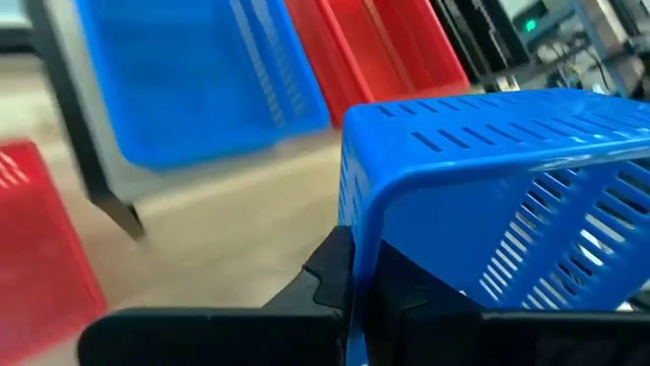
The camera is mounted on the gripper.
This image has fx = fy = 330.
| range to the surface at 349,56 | 222 millimeters |
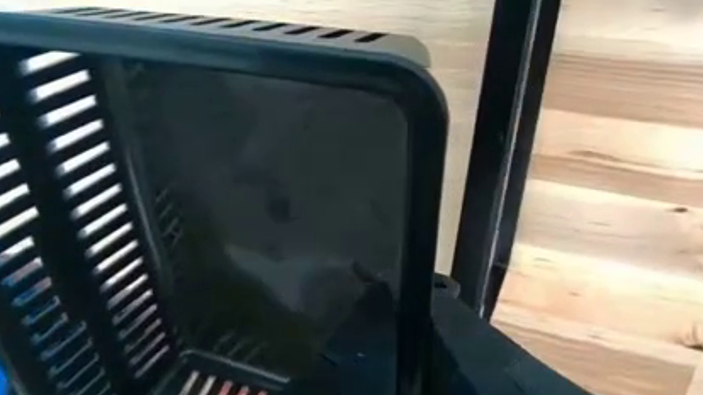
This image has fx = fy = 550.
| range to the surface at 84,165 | 171 millimeters |
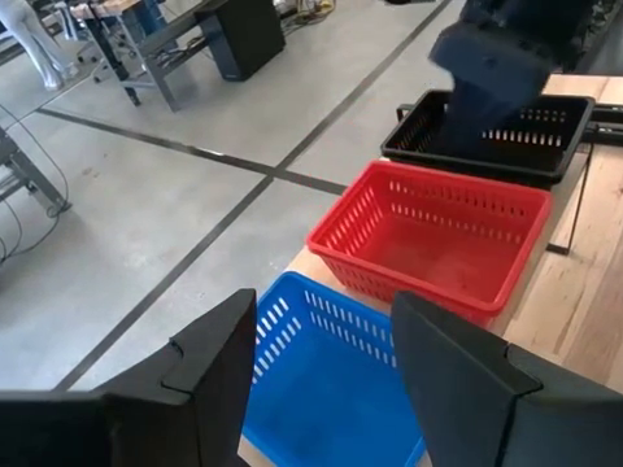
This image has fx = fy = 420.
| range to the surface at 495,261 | 351 millimeters |
